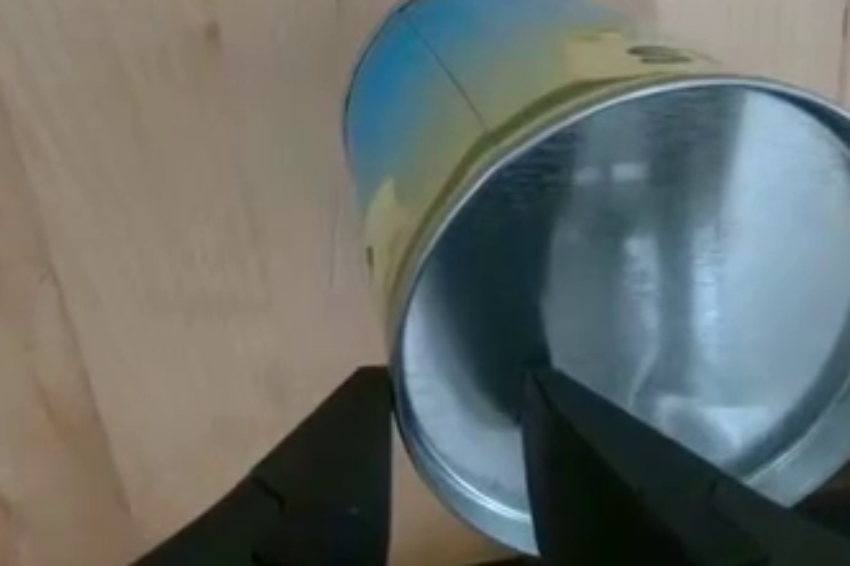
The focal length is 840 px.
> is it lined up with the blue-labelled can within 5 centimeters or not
yes
